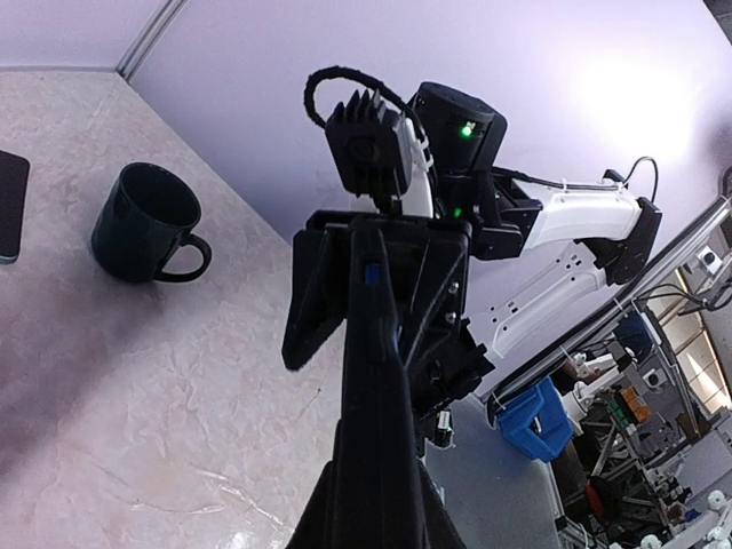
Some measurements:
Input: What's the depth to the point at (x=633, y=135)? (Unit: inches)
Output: approx. 23.3 in
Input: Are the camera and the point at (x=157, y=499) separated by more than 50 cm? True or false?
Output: false
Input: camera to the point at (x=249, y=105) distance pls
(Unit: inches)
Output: approx. 25.8 in
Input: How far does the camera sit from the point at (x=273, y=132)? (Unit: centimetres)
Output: approx. 67.1 cm
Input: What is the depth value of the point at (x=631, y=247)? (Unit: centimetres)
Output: approx. 42.5 cm
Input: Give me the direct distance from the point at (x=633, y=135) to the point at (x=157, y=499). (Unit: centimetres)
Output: approx. 83.6 cm
